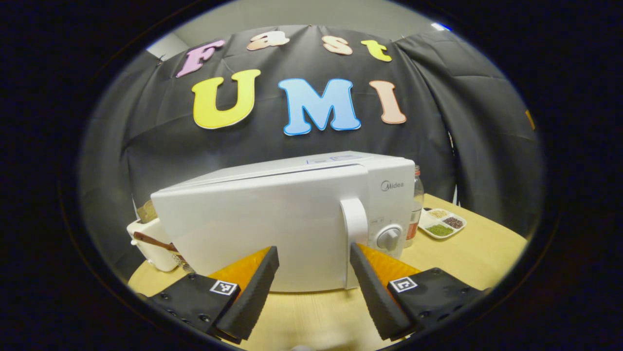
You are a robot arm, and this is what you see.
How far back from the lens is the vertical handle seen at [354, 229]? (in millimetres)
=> 145mm
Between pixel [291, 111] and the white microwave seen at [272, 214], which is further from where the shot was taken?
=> Pixel [291, 111]
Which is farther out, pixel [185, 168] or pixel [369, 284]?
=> Pixel [185, 168]
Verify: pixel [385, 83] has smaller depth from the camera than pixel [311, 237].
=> Nope
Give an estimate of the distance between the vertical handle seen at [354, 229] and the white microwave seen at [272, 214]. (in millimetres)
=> 91mm
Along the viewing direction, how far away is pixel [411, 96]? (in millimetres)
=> 689mm
